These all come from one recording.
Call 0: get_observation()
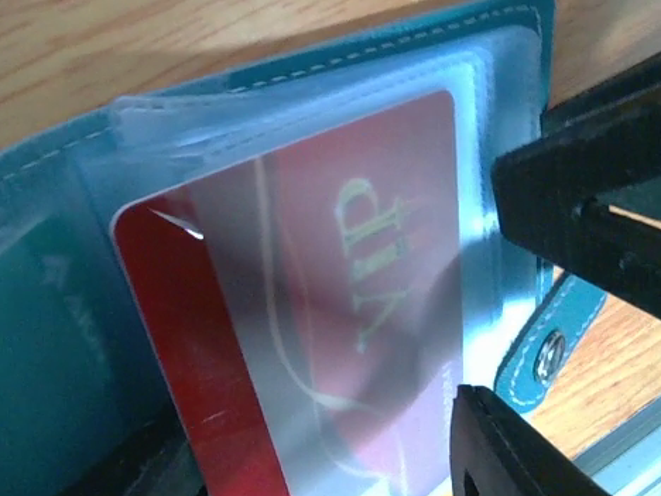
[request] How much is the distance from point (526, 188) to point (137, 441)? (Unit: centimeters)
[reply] 6.7 centimetres.
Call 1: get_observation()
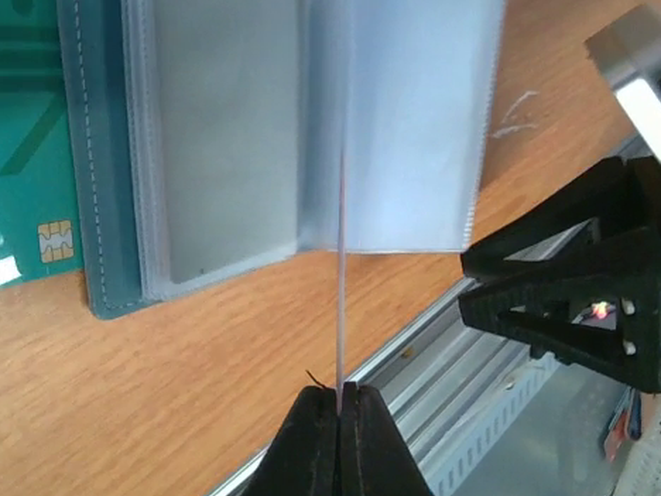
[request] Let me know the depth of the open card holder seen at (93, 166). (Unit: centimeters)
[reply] 14.1 centimetres.
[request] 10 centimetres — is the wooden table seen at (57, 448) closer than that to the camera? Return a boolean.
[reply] False
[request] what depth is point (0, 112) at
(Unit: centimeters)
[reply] 12.8 centimetres.
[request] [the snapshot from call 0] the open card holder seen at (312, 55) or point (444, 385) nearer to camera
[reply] The open card holder seen at (312, 55).
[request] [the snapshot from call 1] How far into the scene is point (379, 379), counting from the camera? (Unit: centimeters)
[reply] 28.6 centimetres.
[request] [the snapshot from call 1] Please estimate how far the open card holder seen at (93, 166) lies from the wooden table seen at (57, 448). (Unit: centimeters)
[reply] 8.9 centimetres.
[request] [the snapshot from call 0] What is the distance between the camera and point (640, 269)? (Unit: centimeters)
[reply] 7.7 centimetres.
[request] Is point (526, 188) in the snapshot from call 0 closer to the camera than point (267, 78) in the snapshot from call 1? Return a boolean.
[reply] True
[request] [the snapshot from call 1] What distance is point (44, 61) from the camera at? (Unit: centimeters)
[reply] 13.1 centimetres.
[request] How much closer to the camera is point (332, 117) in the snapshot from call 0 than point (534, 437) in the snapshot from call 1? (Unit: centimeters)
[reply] 39.5 centimetres.
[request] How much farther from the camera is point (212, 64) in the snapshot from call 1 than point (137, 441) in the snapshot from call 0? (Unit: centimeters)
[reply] 7.4 centimetres.
